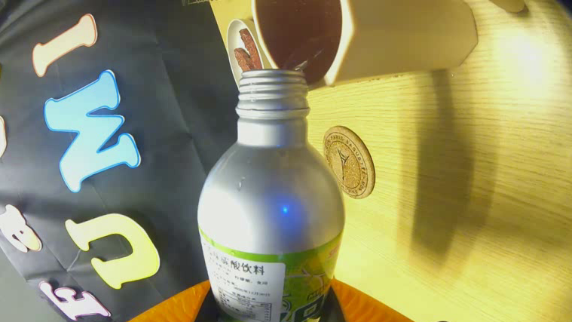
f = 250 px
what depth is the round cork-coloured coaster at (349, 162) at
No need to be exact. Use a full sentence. Seen from the camera, the round cork-coloured coaster at (349, 162) lies at a depth of 302 mm.
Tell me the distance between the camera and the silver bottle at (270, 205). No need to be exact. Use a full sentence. In this image, the depth of the silver bottle at (270, 205) is roughly 81 mm.
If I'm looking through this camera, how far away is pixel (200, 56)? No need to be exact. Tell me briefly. The range from the camera to pixel (200, 56) is 638 mm.
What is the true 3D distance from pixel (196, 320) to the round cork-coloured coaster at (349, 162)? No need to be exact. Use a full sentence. From pixel (196, 320) to the round cork-coloured coaster at (349, 162) it is 260 mm.
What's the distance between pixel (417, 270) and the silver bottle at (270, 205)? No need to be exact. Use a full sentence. The distance from pixel (417, 270) to the silver bottle at (270, 205) is 259 mm.
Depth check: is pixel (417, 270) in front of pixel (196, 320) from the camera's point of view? no
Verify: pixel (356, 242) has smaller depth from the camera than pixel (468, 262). no
